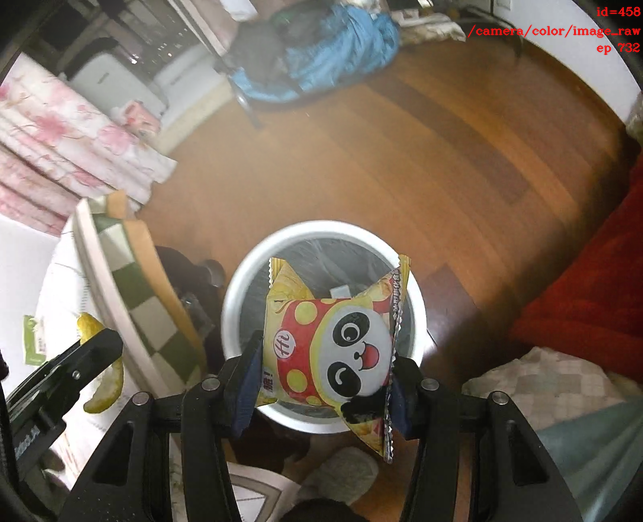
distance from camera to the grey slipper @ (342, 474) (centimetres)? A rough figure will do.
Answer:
Approx. 39 cm
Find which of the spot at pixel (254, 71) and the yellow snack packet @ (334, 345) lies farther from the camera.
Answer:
The spot at pixel (254, 71)
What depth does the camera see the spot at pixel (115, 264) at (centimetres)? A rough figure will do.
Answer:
Approx. 30 cm
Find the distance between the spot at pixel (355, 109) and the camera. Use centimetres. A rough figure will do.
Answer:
Approx. 65 cm
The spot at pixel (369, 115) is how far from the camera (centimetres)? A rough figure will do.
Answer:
Approx. 63 cm
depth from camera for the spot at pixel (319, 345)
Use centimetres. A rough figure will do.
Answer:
Approx. 9 cm
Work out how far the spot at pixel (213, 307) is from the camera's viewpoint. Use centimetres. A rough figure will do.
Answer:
Approx. 61 cm
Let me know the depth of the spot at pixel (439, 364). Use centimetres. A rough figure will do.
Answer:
Approx. 45 cm
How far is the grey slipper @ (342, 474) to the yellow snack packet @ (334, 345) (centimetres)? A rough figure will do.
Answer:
Approx. 50 cm
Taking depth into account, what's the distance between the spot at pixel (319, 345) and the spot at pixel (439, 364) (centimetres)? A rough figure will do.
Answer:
Approx. 47 cm
